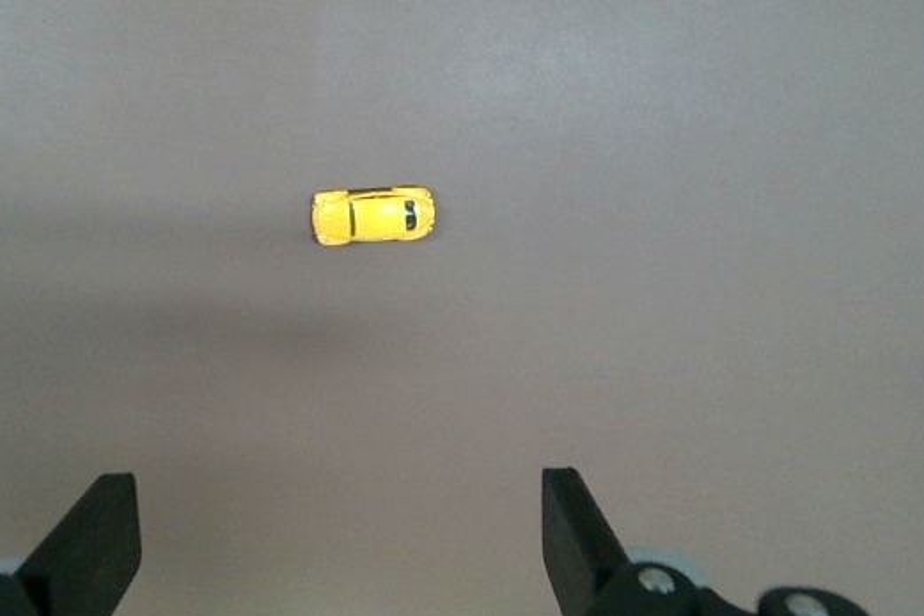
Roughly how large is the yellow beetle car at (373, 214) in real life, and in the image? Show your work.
Real size ≈ 10.2 cm
Edges: (312, 218), (432, 211)
Size in the image = √((432 - 312)² + (218 - 211)²) = 120 px
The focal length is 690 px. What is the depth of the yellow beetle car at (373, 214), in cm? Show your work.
Distance = focal length · real size / size in the image = 690 · 10.2 / 120 = 58.6 cm
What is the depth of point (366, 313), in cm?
63.0
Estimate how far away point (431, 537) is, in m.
0.657
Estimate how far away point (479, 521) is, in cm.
65.1
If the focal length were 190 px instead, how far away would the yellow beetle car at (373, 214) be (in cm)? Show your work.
Distance = focal length · real size / size in the image = 190 · 10.2 / 120 = 16.1 cm
